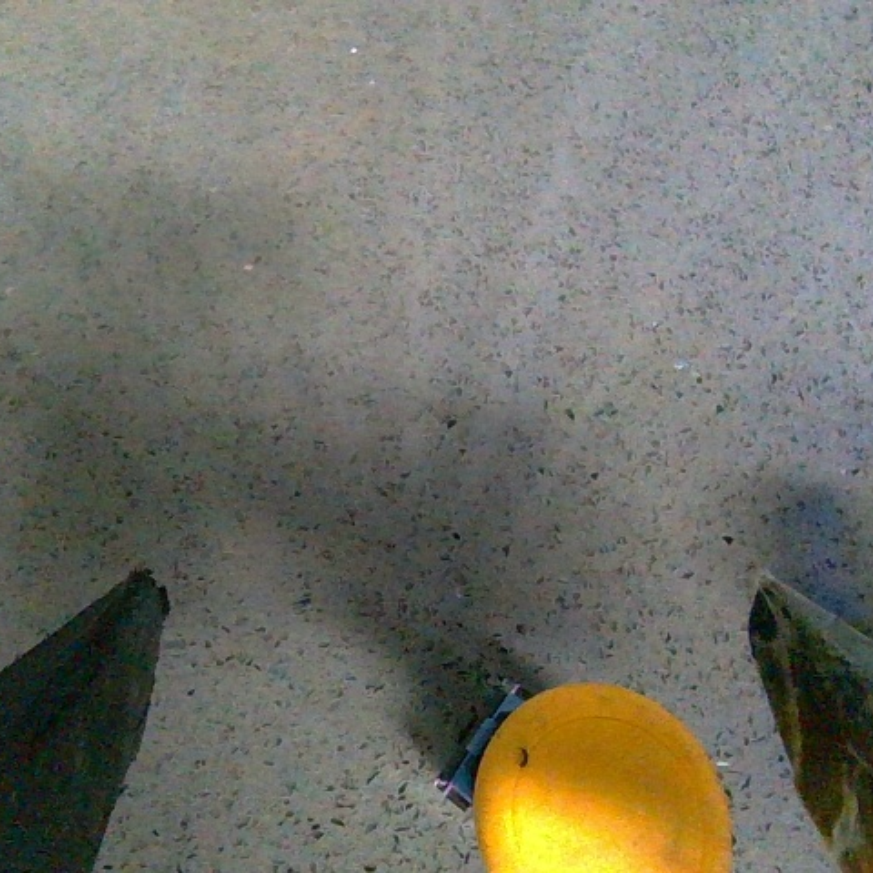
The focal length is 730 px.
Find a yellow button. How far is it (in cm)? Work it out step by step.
Location: (602, 781)
Endpoints: (475, 777), (719, 777)
Span in pixels = 719 - 475 = 244 px
True span: about 3.7 cm
Distance from the camera = focal length * true span / span in pixels = 730 * 3.7 / 244 = 11.1 cm
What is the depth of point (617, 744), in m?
0.110
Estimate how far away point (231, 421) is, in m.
0.223
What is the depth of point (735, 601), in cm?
19.5
